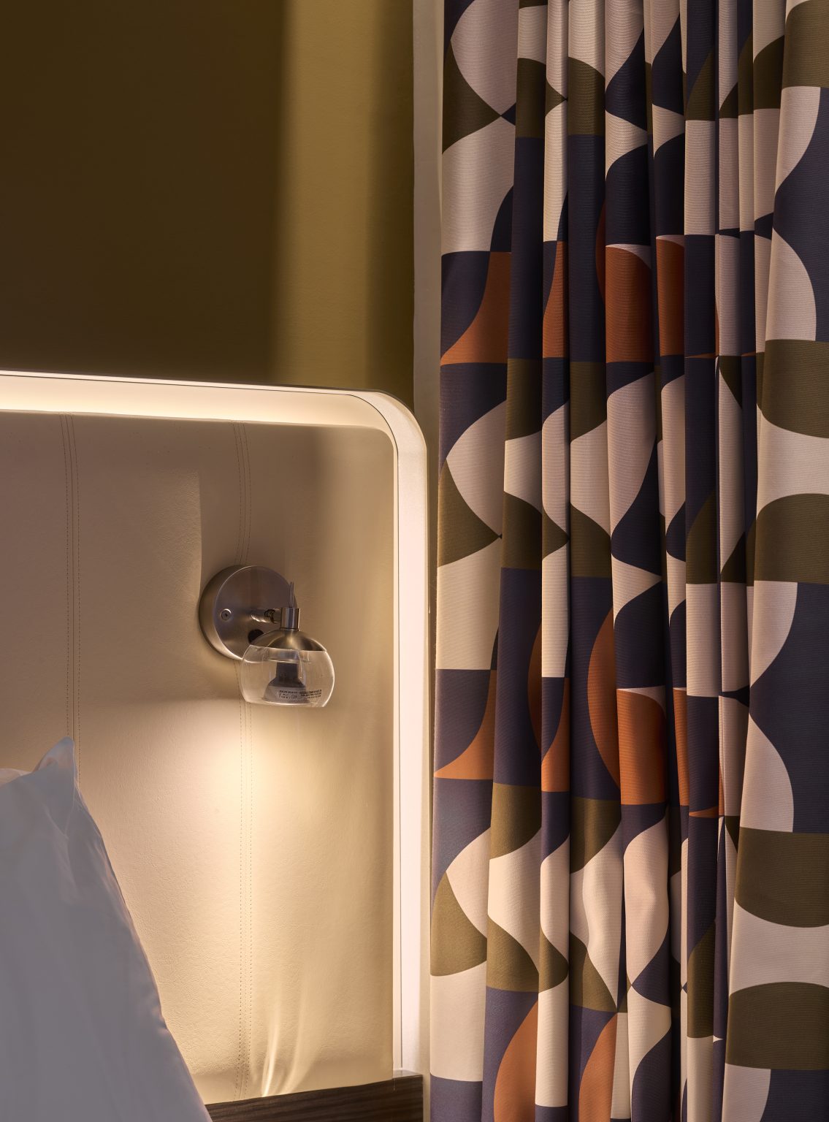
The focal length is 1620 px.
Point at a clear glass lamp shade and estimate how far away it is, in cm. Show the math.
Pixel: (287, 671)
Opposite edges: (241, 665), (333, 676)
Size in pixels = sqrt((333 - 241)^2 + (676 - 665)^2) = 93 px
Real size ≈ 9.3 cm
Depth = focal length * real size / size in pixels = 1620 * 9.3 / 93 = 162.0 cm
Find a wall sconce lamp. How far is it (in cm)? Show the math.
Pixel: (265, 638)
Opposite edges: (218, 573), (318, 708)
Size in pixels = sqrt((318 - 218)^2 + (708 - 573)^2) = 168 px
Real size ≈ 17.5 cm
Depth = focal length * real size / size in pixels = 1620 * 17.5 / 168 = 168.8 cm
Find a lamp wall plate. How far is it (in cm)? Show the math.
Pixel: (240, 606)
Opposite edges: (209, 643), (272, 569)
Size in pixels = sqrt((272 - 209)^2 + (643 - 569)^2) = 97 px
Real size ≈ 10.1 cm
Depth = focal length * real size / size in pixels = 1620 * 10.1 / 97 = 168.7 cm
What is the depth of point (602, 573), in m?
1.541
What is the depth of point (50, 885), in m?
1.378
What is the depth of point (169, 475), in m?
1.686
